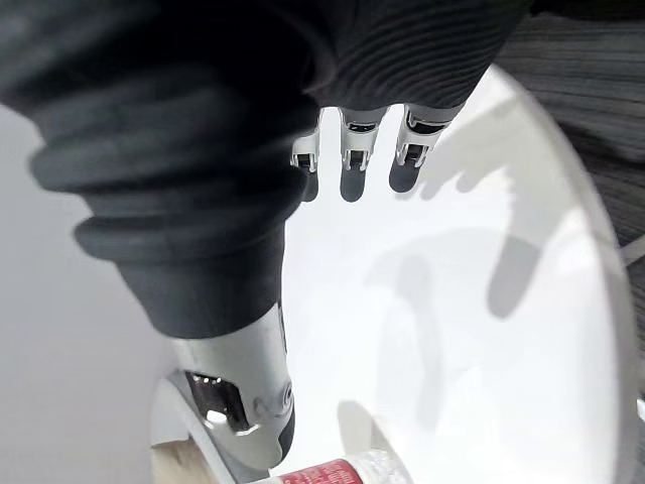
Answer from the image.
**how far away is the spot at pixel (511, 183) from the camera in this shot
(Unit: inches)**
approx. 5.7 inches

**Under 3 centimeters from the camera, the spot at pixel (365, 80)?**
no

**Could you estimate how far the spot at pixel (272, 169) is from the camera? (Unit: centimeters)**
approx. 4.8 centimeters

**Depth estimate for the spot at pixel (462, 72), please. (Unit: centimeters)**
approx. 6.9 centimeters

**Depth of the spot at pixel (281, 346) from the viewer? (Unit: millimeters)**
approx. 65 millimeters

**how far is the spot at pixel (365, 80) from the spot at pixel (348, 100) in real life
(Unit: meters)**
approx. 0.008 meters

